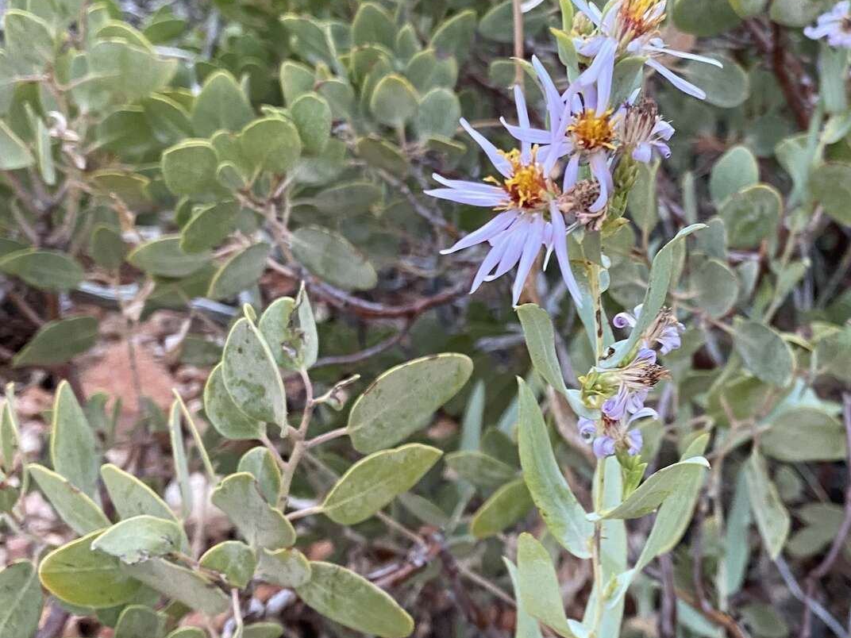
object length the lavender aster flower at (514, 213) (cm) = 4.2
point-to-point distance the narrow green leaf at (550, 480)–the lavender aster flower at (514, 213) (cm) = 6.3
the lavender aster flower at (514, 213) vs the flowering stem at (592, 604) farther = flowering stem
